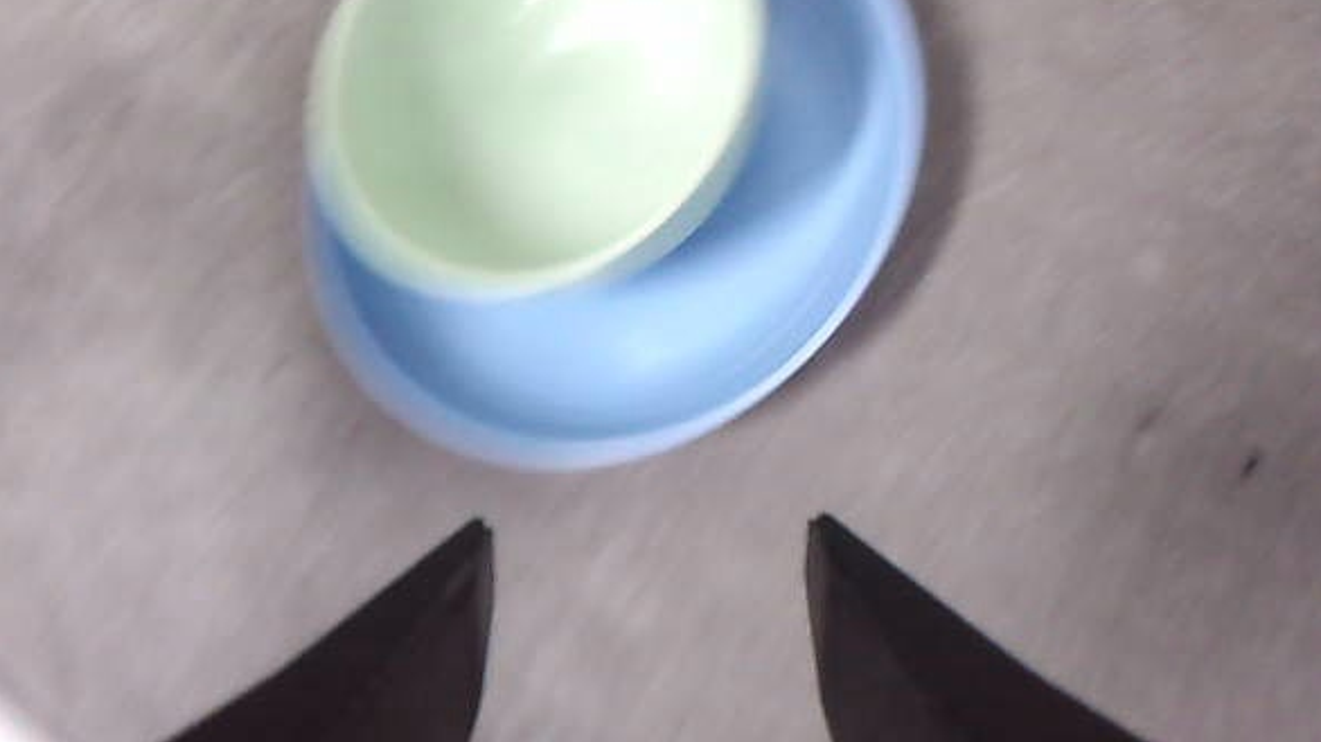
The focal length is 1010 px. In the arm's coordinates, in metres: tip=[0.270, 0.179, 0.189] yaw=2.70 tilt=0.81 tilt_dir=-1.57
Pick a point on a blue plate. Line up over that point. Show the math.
Blue plate: pixel (609, 373)
Where the gripper would land: (905, 622)
Gap right in the image ≈ -0.083 m
Gap up in the image ≈ 0.073 m
Image right, in the arm's axes = (cos(yaw), sin(yaw)) = (cos(2.70), sin(2.70)) = (-0.904, 0.427)
Image up, in the arm's axes = (-sin(yaw), cos(yaw)) = (-0.427, -0.904)
Move = gap right * image right + gap up * image up = -0.083 * (-0.904, 0.427) + 0.073 * (-0.427, -0.904) = (0.044, -0.101) m
New position = tip + move = (0.270, 0.179) + (0.044, -0.101) = (0.314, 0.078) m
Distance to move = sqrt(0.044^2 + (-0.101)^2) = 0.110 m
Lined up already (within 0.02 m)? 0.110 >= 0.02, so no
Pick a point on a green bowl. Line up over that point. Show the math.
Green bowl: pixel (533, 84)
Where the gripper would land: (905, 622)
Gap right in the image ≈ -0.106 m
Gap up in the image ≈ 0.172 m
Image right, in the arm's axes = (cos(yaw), sin(yaw)) = (cos(2.70), sin(2.70)) = (-0.904, 0.427)
Image up, in the arm's axes = (-sin(yaw), cos(yaw)) = (-0.427, -0.904)
Move = gap right * image right + gap up * image up = -0.106 * (-0.904, 0.427) + 0.172 * (-0.427, -0.904) = (0.022, -0.201) m
New position = tip + move = (0.270, 0.179) + (0.022, -0.201) = (0.292, -0.022) m
Distance to move = sqrt(0.022^2 + (-0.201)^2) = 0.202 m
Lined up already (within 0.02 m)? 0.202 >= 0.02, so no
